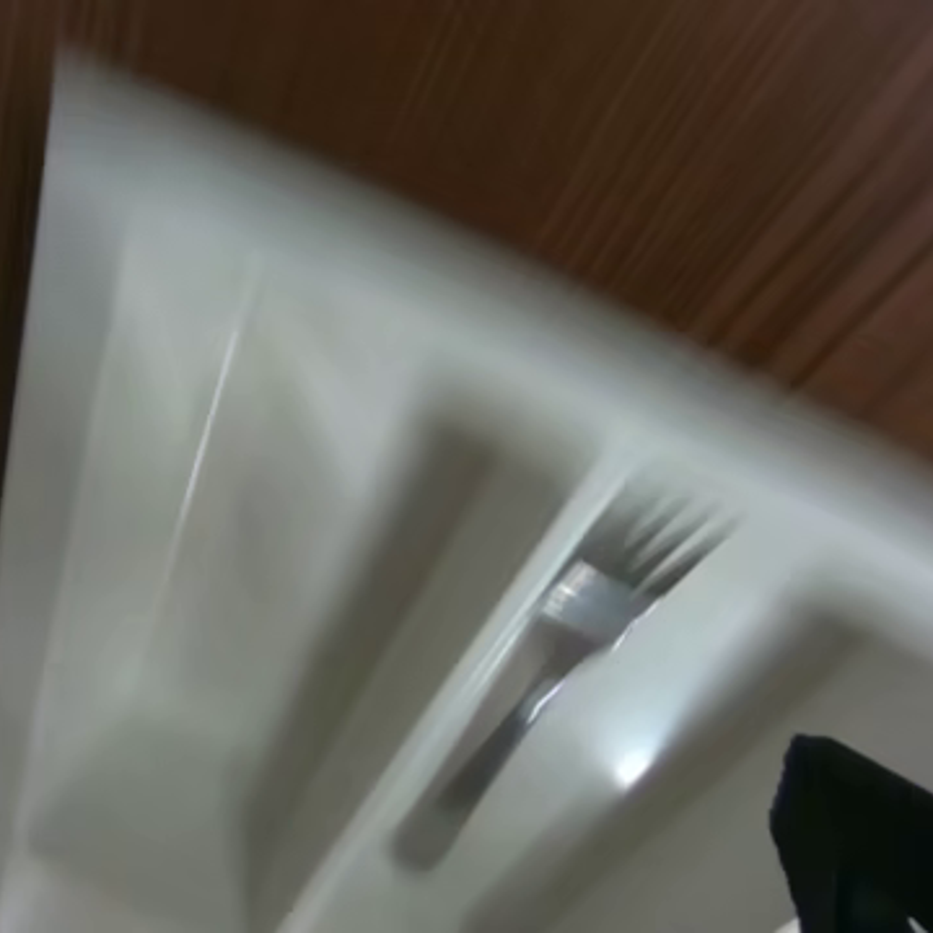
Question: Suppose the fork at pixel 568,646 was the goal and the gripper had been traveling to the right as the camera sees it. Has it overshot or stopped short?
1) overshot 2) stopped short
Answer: 2

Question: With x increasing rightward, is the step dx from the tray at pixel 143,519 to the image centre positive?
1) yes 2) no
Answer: 1

